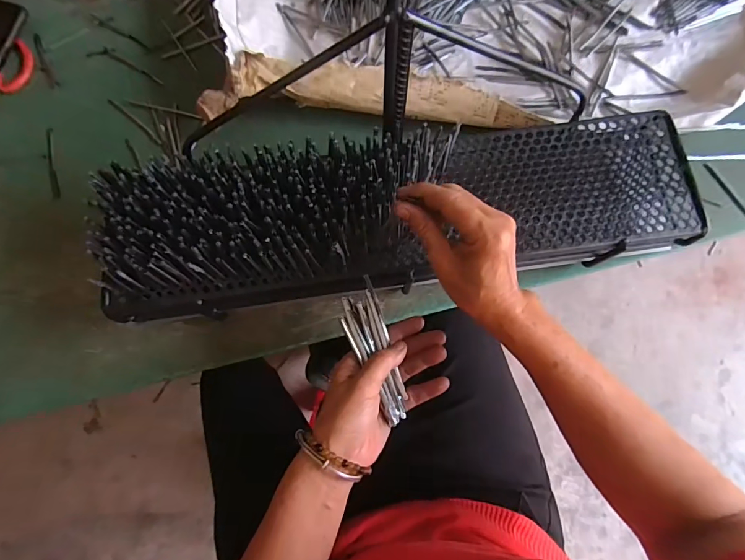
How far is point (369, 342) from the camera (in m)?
0.34
